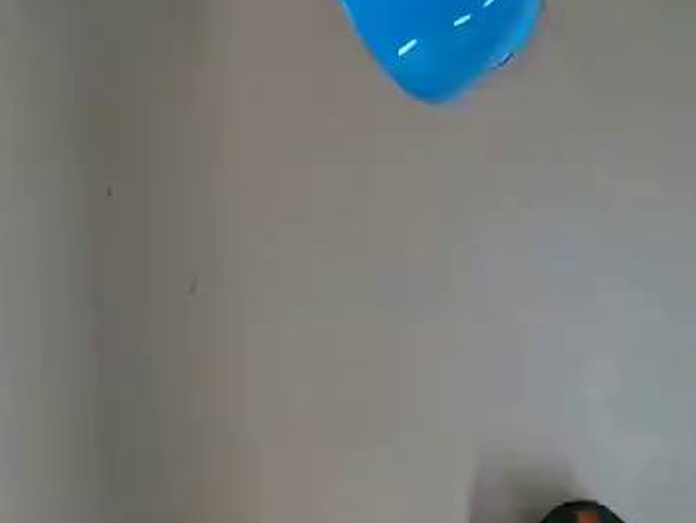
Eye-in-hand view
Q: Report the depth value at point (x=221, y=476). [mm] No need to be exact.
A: 614 mm
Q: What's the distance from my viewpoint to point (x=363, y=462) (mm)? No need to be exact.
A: 626 mm
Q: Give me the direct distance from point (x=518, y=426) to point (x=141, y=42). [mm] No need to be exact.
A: 430 mm
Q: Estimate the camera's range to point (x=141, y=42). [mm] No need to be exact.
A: 592 mm
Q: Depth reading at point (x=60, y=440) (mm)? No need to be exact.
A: 597 mm
